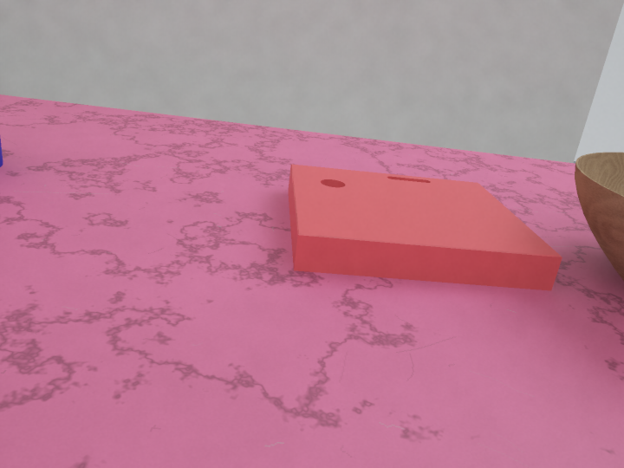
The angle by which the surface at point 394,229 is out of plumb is 90 degrees.
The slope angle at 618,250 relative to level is 53 degrees.
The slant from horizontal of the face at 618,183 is 59 degrees.
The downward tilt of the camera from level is 23 degrees.
